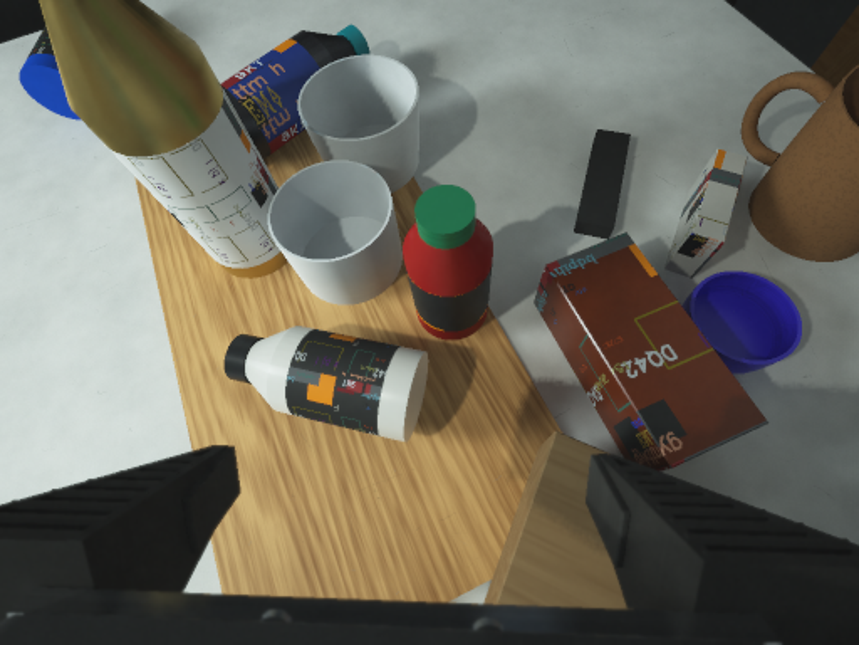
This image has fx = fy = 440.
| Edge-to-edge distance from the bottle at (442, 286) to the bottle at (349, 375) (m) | 0.022 m |
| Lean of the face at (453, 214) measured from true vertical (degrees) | 90 deg |
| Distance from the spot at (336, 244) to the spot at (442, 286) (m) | 0.138 m |
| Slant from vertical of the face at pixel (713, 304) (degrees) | 90 deg |
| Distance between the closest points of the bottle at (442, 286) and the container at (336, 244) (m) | 0.022 m |
